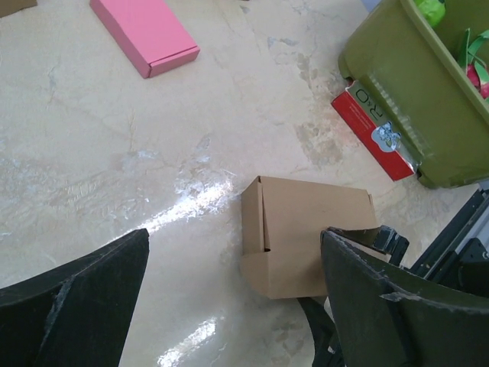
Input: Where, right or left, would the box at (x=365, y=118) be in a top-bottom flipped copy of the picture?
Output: right
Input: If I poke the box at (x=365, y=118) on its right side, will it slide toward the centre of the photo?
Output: yes
